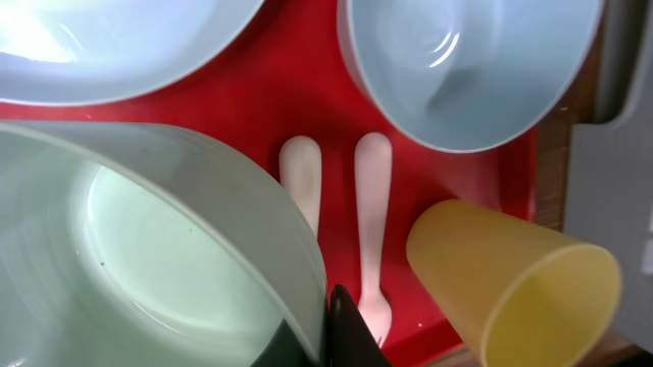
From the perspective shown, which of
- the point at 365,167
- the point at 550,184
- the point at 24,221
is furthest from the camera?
the point at 550,184

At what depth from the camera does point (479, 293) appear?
141 mm

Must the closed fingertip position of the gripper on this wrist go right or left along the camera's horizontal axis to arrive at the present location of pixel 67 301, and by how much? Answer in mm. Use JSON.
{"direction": "left", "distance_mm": 87}

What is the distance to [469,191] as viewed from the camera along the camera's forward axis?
0.213 m

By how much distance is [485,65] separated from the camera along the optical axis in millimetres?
176

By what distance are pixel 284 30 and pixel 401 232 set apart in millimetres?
134

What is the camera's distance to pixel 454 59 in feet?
0.589

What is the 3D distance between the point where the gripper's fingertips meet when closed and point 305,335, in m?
0.034

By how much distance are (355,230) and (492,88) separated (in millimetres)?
107

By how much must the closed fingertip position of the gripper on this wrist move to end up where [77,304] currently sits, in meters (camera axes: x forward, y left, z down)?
(0.017, 0.085, 0.007)

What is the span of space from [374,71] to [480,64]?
0.195 feet

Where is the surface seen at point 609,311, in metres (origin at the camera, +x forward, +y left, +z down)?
(0.156, -0.134, 0.060)

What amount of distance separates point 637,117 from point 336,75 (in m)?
0.177

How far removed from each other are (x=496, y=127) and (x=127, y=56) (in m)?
0.163

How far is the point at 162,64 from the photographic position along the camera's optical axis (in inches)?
5.26

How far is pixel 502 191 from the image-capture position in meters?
0.219

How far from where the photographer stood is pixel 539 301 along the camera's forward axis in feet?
0.583

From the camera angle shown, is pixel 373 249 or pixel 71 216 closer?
pixel 71 216

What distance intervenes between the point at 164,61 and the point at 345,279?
15.3cm

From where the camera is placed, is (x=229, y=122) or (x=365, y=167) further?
(x=365, y=167)

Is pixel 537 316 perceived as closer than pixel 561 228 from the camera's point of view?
Yes

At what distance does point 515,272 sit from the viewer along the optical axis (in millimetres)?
133

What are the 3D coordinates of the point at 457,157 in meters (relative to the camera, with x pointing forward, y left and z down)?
(0.202, -0.080, -0.017)

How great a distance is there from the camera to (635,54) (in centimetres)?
18.9

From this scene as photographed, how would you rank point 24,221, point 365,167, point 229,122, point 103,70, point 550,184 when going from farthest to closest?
point 550,184, point 365,167, point 229,122, point 103,70, point 24,221

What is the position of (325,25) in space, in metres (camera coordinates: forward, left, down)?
(0.157, 0.001, -0.075)

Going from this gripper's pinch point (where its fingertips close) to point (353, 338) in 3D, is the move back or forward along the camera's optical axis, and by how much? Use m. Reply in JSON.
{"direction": "back", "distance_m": 0.032}
